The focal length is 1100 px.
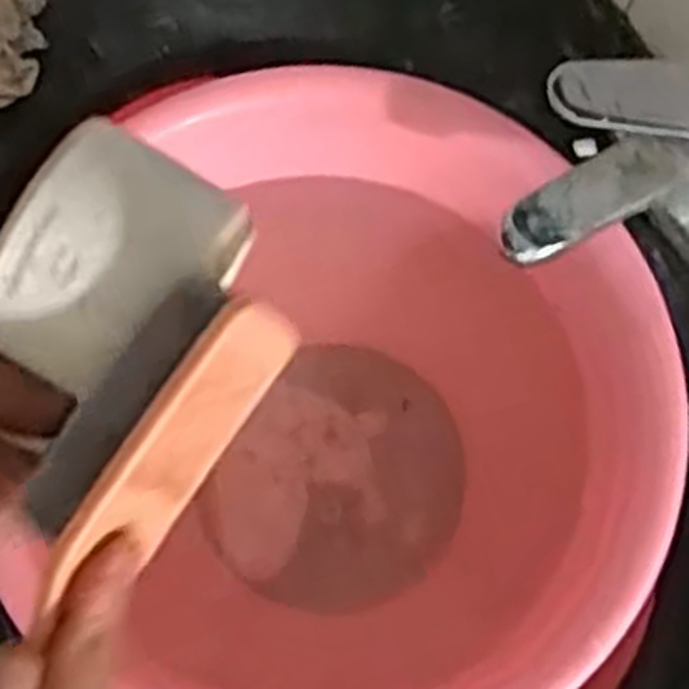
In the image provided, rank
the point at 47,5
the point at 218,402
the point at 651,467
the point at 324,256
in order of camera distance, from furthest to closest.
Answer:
the point at 324,256
the point at 47,5
the point at 651,467
the point at 218,402

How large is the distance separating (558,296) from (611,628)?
171 millimetres

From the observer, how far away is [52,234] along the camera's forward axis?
0.331 metres

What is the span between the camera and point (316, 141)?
0.600 m

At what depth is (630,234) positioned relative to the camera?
54.6 centimetres

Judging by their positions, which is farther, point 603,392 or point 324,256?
point 324,256

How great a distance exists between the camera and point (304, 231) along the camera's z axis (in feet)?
2.260

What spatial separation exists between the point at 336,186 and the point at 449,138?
0.116 metres

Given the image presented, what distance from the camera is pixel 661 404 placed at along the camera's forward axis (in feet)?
1.748

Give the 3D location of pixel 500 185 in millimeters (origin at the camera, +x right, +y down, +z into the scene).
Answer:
(82, -84, 588)

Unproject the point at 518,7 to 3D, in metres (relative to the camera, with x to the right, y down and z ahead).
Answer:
(0.095, -0.185, 0.609)

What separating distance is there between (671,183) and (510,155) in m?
0.091

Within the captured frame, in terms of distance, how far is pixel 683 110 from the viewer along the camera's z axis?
1.637 feet

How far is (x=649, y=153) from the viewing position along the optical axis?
51.8 centimetres

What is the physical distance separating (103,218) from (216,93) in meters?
0.263

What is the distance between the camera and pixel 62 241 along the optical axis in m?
0.331

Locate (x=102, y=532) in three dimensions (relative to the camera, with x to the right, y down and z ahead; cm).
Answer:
(-7.0, 5.4, 31.4)

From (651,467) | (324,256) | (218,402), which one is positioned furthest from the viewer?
(324,256)

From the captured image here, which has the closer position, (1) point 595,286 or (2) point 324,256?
(1) point 595,286

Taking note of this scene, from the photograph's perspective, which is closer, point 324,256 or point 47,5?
point 47,5

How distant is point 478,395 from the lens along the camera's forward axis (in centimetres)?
66.6

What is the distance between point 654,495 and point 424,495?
0.133 m

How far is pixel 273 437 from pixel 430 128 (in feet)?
0.613
